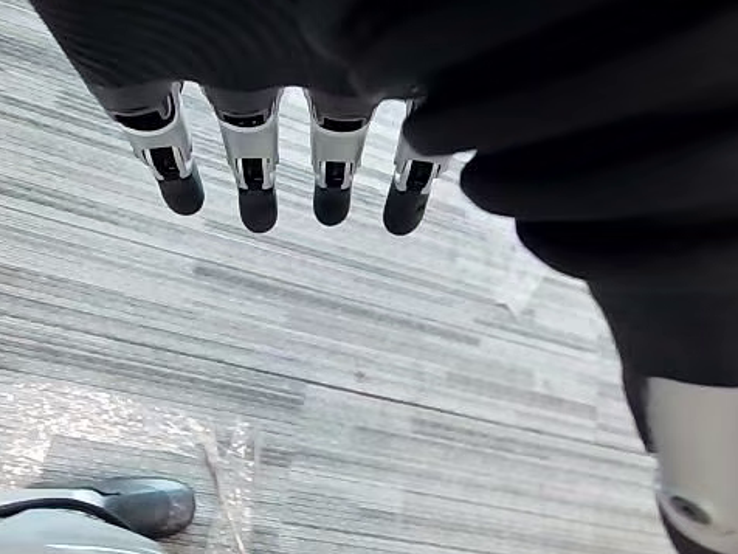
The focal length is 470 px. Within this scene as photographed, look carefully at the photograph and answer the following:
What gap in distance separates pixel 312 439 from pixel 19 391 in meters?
0.323

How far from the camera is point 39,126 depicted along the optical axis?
0.560 m

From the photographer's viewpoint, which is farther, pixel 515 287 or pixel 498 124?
pixel 515 287

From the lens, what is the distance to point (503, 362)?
690 mm

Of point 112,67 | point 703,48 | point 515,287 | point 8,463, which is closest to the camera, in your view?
point 703,48

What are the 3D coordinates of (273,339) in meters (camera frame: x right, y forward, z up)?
(-0.121, 0.585, -0.079)

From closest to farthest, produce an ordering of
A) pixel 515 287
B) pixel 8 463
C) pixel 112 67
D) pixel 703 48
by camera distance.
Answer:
pixel 703 48, pixel 112 67, pixel 8 463, pixel 515 287

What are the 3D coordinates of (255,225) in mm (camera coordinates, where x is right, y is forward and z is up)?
(-47, 194, 21)

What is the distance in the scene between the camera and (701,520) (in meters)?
0.064

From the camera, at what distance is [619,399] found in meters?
0.745

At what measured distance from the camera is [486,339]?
690 millimetres

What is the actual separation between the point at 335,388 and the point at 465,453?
0.203 meters

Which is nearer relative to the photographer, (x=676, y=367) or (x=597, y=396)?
(x=676, y=367)

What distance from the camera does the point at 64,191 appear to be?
550 mm

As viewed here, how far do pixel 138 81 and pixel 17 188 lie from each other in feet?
1.916

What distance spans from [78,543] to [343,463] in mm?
417

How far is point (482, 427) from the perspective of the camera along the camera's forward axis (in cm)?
65.3

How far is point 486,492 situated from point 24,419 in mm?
560

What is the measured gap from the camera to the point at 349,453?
0.581 metres

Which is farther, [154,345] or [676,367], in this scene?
[154,345]

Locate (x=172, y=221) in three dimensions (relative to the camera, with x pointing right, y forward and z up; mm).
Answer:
(-244, 581, 69)

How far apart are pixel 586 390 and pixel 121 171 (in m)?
0.722

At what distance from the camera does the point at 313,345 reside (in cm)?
60.1
